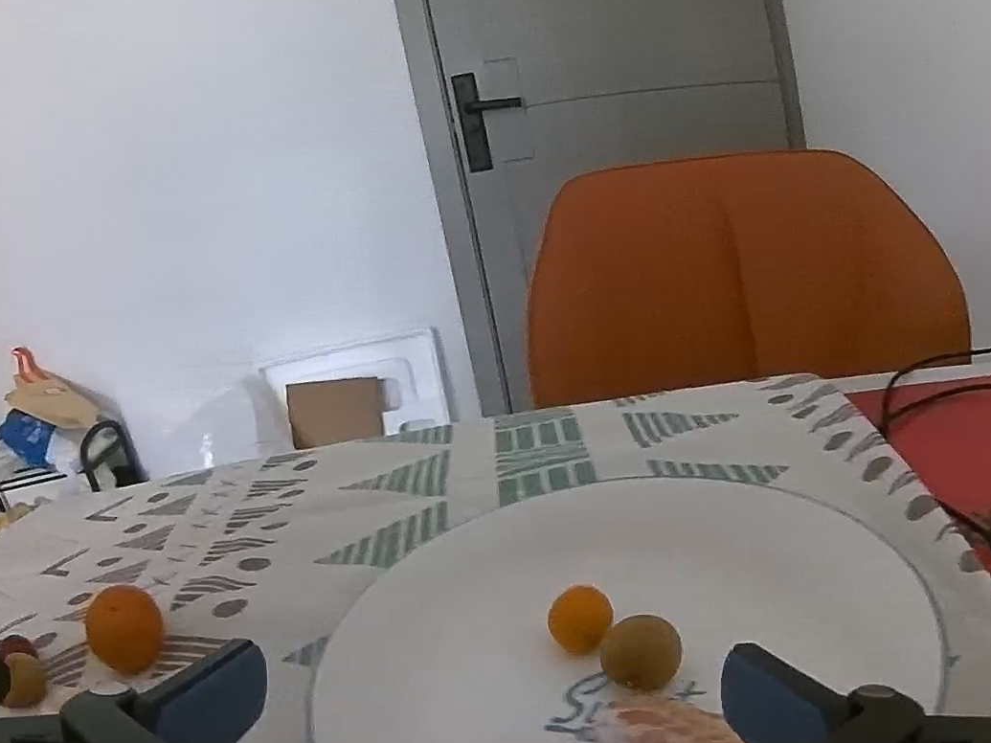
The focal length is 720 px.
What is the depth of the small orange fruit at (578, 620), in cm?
27.1
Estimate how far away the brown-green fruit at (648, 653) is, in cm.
25.7
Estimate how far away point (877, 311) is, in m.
0.665
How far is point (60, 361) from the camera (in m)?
1.789
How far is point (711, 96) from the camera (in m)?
1.441
